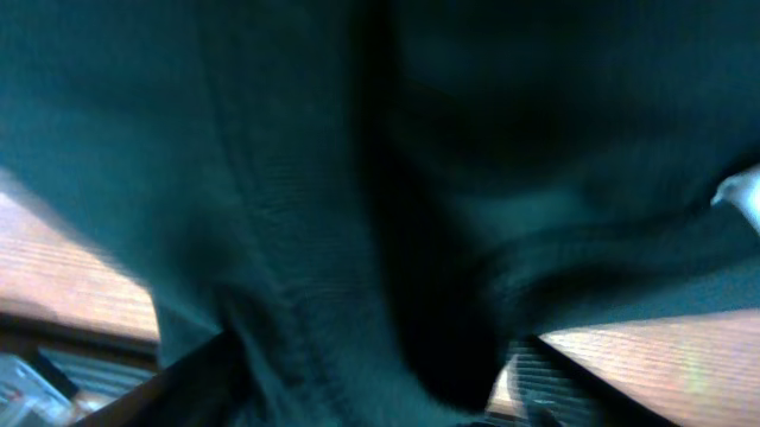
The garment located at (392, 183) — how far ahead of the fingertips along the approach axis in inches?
1.9 inches.
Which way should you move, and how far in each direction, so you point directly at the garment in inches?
0.2 inches right; 1.1 inches up.
